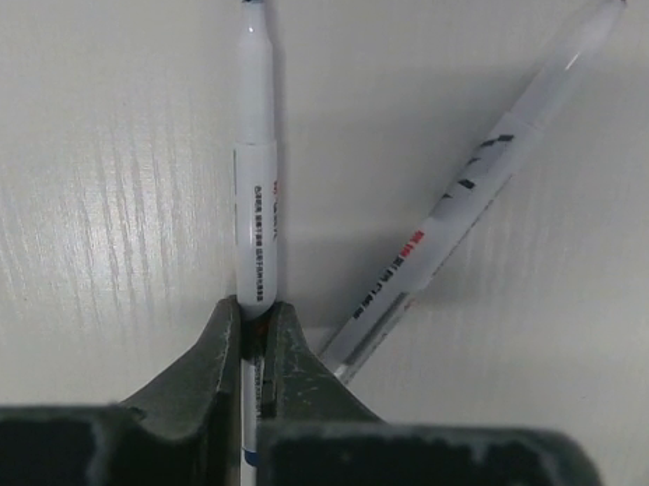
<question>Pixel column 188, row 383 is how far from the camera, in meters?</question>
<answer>~0.092 meters</answer>
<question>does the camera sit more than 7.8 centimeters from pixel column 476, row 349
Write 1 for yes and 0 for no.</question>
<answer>1</answer>
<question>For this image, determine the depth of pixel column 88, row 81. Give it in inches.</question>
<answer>~4.7 inches</answer>
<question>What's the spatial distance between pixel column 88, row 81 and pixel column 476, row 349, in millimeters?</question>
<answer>~123 millimeters</answer>
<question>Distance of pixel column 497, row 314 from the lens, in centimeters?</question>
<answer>~15.3 centimeters</answer>
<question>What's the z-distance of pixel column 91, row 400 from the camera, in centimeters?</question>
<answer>~15.9 centimeters</answer>
